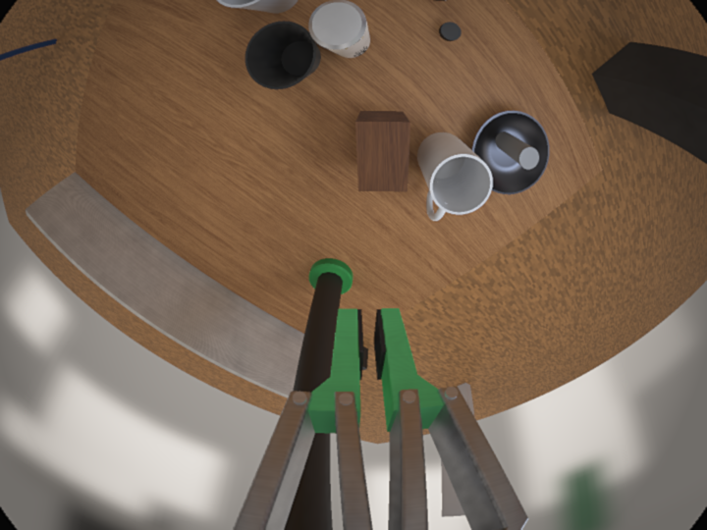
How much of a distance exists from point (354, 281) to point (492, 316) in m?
1.803

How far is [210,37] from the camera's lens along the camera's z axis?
257 mm

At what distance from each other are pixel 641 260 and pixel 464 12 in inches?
106.44

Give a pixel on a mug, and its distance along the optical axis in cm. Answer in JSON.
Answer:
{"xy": [455, 177], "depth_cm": 37.7}

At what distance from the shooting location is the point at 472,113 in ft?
1.046

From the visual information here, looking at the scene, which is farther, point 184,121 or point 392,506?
point 184,121

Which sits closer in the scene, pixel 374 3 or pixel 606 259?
pixel 374 3

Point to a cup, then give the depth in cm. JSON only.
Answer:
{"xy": [281, 55], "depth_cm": 28.1}

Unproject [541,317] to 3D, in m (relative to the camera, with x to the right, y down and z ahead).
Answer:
(1.648, 0.460, 1.900)

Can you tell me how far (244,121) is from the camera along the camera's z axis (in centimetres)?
35.3

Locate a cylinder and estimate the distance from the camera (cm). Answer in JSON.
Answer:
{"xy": [517, 150], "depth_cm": 27.4}

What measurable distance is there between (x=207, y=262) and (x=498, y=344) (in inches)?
97.53

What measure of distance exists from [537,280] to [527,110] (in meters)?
1.760

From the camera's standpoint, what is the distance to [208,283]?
1.948 feet

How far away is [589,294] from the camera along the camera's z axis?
5.528ft

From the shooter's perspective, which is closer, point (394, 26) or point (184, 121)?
point (394, 26)

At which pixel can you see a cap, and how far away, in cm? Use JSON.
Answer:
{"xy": [450, 31], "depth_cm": 23.5}

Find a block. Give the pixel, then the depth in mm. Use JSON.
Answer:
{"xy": [382, 150], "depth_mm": 284}

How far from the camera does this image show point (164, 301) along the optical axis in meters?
0.484

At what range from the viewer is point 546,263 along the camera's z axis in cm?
153.0

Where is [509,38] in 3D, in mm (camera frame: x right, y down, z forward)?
(219, -318, 231)

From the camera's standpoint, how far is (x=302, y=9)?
238 mm

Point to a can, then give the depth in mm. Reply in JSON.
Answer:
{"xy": [340, 27], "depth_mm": 171}
